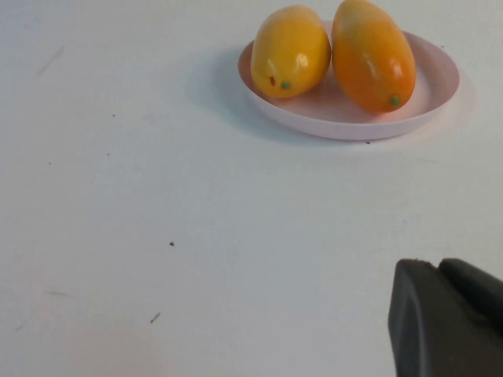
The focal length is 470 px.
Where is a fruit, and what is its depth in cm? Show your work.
Location: (292, 51)
Endpoints: (252, 51), (330, 51)
Span in pixels = 330 - 252 = 78 px
Actual span: about 6.2 cm
Depth = focal length * actual span / span in pixels = 470 * 6.2 / 78 = 37.4 cm
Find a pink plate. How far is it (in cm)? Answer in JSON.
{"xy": [322, 113], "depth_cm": 38.4}
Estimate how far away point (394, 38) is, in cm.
34.7
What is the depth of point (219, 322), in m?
0.246
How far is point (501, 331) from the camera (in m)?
0.083
